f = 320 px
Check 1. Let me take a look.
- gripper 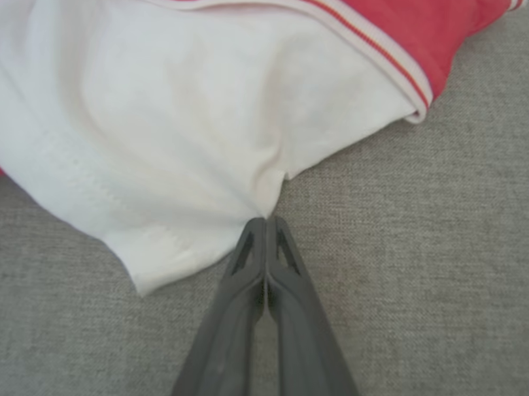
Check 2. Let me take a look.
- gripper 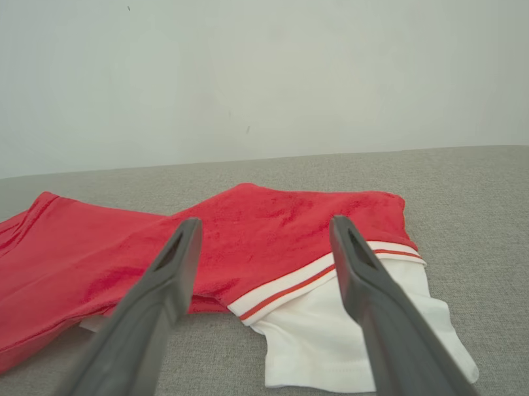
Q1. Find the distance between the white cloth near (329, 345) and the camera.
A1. 200mm or so.

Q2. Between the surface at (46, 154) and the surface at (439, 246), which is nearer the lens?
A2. The surface at (439, 246) is nearer the lens.

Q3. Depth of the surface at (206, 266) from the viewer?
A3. It's roughly 232mm from the lens.

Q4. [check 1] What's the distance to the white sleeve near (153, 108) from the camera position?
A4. About 105mm from the camera.

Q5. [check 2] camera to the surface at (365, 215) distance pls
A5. Maybe 266mm.

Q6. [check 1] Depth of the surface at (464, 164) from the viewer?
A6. It's roughly 115mm from the lens.

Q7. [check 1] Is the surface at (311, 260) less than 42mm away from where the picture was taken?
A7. no

